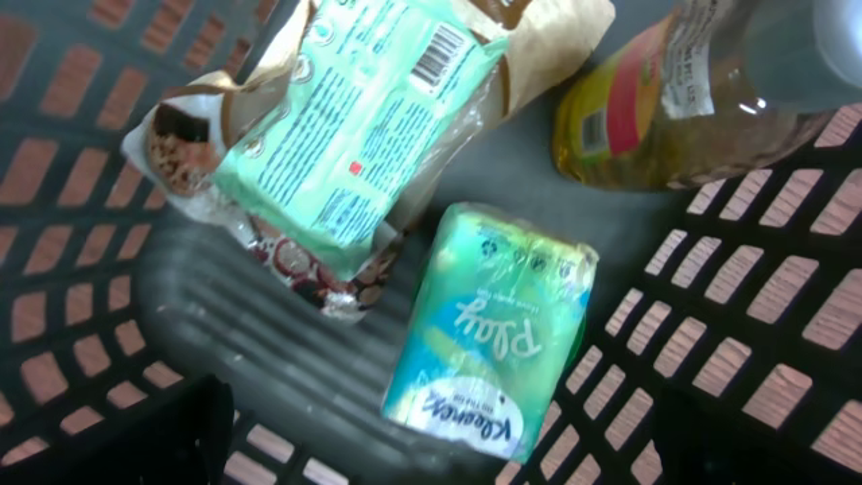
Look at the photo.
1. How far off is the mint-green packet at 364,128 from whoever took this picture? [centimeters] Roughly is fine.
19 cm
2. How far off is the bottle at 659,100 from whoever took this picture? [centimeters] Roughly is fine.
13 cm
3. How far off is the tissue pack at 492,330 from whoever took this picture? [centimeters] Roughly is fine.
12 cm
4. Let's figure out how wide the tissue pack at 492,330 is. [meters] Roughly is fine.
0.05 m
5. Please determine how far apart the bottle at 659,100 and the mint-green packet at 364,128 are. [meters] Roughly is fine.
0.11 m
